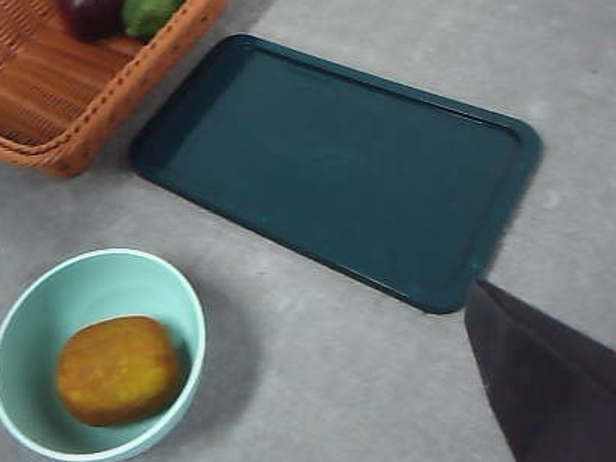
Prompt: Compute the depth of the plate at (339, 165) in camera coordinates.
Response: 49.2 centimetres

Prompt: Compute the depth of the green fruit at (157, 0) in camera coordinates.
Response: 55.8 centimetres

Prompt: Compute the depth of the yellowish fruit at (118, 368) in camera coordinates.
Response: 38.1 centimetres

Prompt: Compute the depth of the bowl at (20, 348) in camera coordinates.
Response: 40.4 centimetres

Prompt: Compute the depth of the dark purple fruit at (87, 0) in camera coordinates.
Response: 57.0 centimetres

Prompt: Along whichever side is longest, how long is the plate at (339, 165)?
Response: 26.8 centimetres

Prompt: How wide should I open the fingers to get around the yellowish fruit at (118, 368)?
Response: 6.9 centimetres

